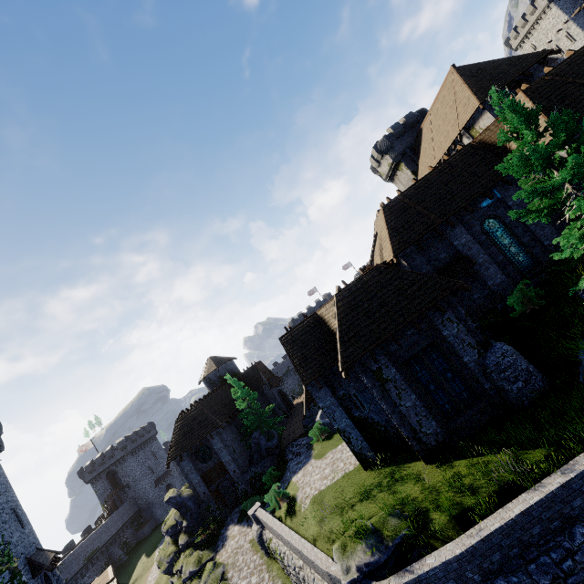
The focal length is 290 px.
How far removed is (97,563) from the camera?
45.5 metres

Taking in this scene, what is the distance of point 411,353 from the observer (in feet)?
46.5

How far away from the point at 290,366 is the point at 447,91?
5743 centimetres

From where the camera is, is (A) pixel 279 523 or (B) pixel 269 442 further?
(B) pixel 269 442

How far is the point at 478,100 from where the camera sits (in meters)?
23.6

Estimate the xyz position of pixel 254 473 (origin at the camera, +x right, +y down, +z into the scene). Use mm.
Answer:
(-3739, 17882, 28828)

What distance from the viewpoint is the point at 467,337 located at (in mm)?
13875

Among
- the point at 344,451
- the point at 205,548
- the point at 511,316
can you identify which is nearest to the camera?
the point at 511,316

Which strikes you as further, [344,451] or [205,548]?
[205,548]

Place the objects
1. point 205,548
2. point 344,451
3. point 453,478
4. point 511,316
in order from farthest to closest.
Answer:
point 205,548
point 344,451
point 511,316
point 453,478

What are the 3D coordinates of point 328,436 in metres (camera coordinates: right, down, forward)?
(3.14, 12.58, 25.41)

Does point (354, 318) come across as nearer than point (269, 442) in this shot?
Yes

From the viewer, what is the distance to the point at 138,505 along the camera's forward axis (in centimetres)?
5678

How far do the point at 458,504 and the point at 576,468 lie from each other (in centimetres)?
396

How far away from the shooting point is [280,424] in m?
40.8

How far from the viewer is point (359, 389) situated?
17.3m

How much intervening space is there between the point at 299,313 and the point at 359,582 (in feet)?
187

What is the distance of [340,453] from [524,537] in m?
12.9

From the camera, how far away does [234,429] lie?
106 feet

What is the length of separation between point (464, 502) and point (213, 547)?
2426cm

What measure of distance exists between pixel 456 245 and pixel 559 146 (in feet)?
24.4

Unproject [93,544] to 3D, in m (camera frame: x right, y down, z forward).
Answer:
(-31.46, 39.99, 46.28)

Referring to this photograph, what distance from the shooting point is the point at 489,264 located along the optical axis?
665 inches
